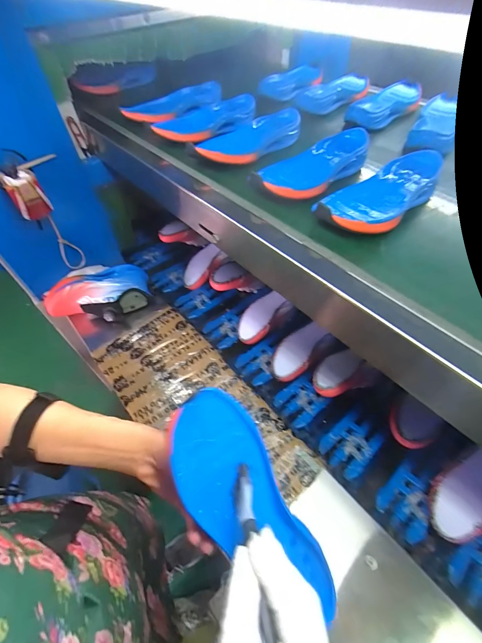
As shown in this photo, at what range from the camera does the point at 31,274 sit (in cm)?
84.4

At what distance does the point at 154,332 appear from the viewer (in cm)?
79.4

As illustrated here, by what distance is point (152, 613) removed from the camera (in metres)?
0.52

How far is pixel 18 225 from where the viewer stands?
730mm

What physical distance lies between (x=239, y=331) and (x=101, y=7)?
2.379 ft

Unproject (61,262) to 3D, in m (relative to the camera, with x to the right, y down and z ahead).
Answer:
(-0.512, -0.169, 0.850)

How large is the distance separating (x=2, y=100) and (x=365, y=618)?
4.056 feet

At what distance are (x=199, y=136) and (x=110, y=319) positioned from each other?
48.7cm

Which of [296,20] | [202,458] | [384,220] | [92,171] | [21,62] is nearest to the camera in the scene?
[202,458]

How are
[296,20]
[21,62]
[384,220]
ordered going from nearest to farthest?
[384,220] < [21,62] < [296,20]

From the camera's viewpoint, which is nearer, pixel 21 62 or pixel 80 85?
pixel 21 62

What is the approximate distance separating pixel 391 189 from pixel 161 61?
754 mm

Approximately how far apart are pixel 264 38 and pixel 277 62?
0.12 meters

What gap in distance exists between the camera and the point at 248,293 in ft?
2.96

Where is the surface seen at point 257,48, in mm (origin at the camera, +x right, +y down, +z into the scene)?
(51, -825, 900)

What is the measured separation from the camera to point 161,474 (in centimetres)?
34.5

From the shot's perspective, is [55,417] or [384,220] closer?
[55,417]

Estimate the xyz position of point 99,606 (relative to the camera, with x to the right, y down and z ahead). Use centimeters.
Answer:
(-13.4, 26.9, 28.1)

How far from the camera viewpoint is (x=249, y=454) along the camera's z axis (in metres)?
0.33

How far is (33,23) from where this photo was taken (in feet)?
1.87

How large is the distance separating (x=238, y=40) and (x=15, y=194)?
2.424ft

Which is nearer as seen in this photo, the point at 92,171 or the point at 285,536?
the point at 285,536

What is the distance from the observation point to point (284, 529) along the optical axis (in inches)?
12.81
